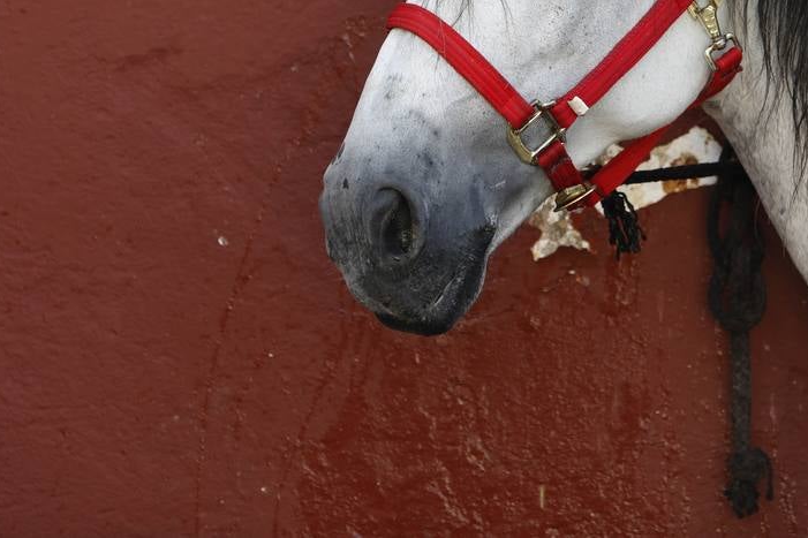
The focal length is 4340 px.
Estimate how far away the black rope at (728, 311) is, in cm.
436.6
